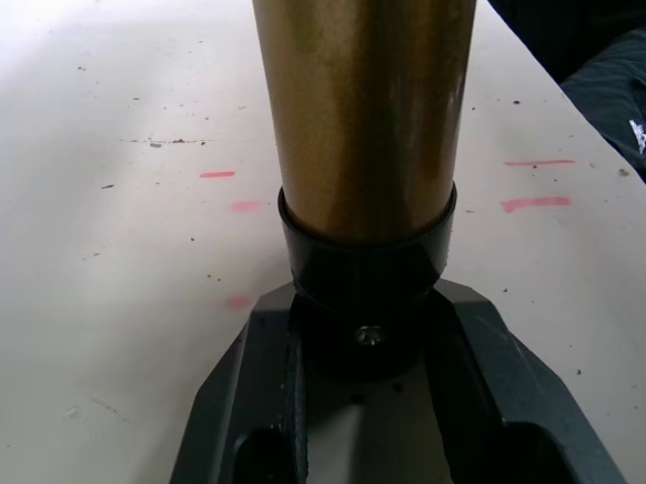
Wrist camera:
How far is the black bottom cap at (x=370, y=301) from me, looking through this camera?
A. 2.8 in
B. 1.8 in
A. 2.8 in
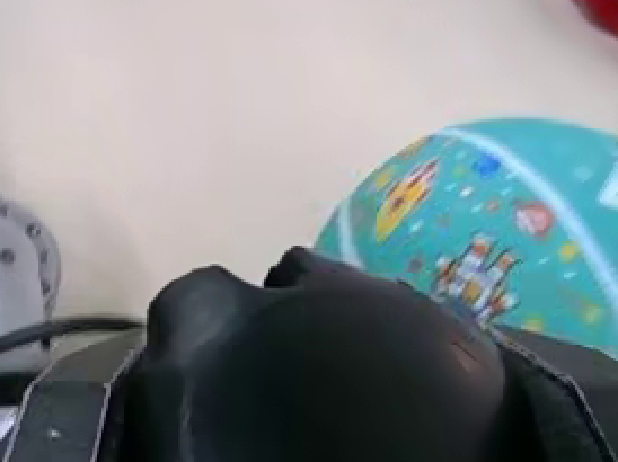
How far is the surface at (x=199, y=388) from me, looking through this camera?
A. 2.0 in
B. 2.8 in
B. 2.8 in
